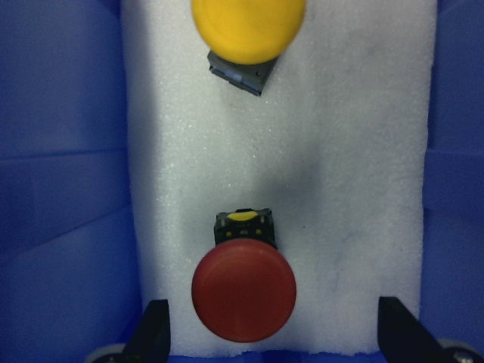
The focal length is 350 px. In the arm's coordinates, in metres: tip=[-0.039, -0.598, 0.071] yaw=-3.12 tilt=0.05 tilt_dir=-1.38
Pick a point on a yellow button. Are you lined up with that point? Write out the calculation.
Yellow button: pixel (247, 32)
Where the gripper would land: (271, 308)
Offset right in the picture ≈ -0.008 m
Offset up in the picture ≈ 0.110 m
Picture right, in the arm's axes = (cos(yaw), sin(yaw)) = (cos(-3.12), sin(-3.12)) = (-1.000, -0.022)
Picture up, in the arm's axes = (-sin(yaw), cos(yaw)) = (0.022, -1.000)
Move = offset right · picture right + offset up · picture up = -0.008 · (-1.000, -0.022) + 0.110 · (0.022, -1.000) = (0.010, -0.110) m
Target = tip + move = (-0.039, -0.598) + (0.010, -0.110) = (-0.029, -0.708) m
Distance to move = √(0.010² + (-0.110)²) = 0.110 m
Lined up (within 0.02 m)? 0.110 ≥ 0.02, so no
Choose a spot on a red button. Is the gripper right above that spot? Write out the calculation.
Red button: pixel (244, 283)
Where the gripper would land: (271, 308)
Offset right in the picture ≈ -0.011 m
Offset up in the picture ≈ 0.023 m
Picture right, in the arm's axes = (cos(yaw), sin(yaw)) = (cos(-3.12), sin(-3.12)) = (-1.000, -0.022)
Picture up, in the arm's axes = (-sin(yaw), cos(yaw)) = (0.022, -1.000)
Move = offset right · picture right + offset up · picture up = -0.011 · (-1.000, -0.022) + 0.023 · (0.022, -1.000) = (0.012, -0.023) m
Target = tip + move = (-0.039, -0.598) + (0.012, -0.023) = (-0.027, -0.621) m
Distance to move = √(0.012² + (-0.023)²) = 0.026 m
Lined up (within 0.02 m)? 0.026 ≥ 0.02, so no
